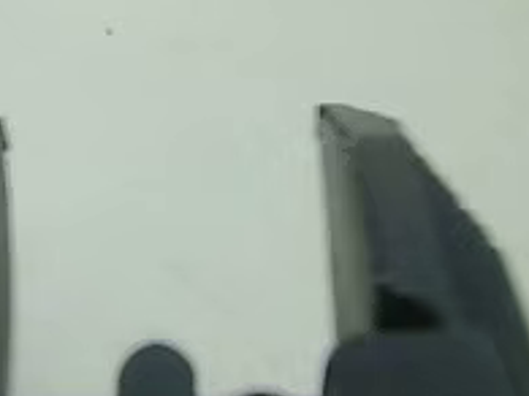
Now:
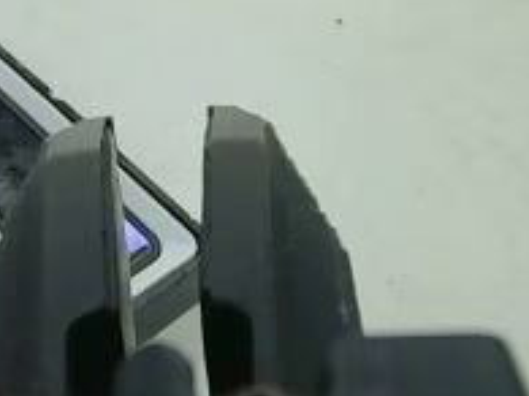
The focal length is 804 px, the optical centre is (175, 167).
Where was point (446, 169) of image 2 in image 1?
[212, 160]
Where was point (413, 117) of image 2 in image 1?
[180, 116]
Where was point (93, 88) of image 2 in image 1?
out of view
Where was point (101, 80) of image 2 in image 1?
out of view
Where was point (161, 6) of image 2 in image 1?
out of view
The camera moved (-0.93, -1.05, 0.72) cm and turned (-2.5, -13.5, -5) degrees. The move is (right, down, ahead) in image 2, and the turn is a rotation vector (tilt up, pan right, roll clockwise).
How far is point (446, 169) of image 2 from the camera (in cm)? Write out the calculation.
Same point in image 1: (212, 160)
Lens distortion: small
With the camera's turn undone = (212, 160) rotated by (2.5, 13.5, 5) degrees = (410, 136)
Parallax in x = 410 − 446 = -36 px
Pixels from centre = 410 − 175 = 235 px
Depth = (focal length × move right − pixels from centre × move ahead) ÷ parallax = (804 × (-0.93) − 235 × 0.72) ÷ (-36) = (-747.72 − 169.2) ÷ (-36) = -916.92 ÷ (-36) = 25.5 cm
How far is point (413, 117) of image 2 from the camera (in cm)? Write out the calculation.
Same point in image 1: (180, 116)
Lens distortion: small
With the camera's turn undone = (180, 116) rotated by (2.5, 13.5, 5) degrees = (380, 88)
Parallax in x = 380 − 413 = -33 px
Pixels from centre = 380 − 175 = 205 px
Depth = (focal length × move right − pixels from centre × move ahead) ÷ parallax = (804 × (-0.93) − 205 × 0.72) ÷ (-33) = (-747.72 − 147.6) ÷ (-33) = -895.32 ÷ (-33) = 27.1 cm
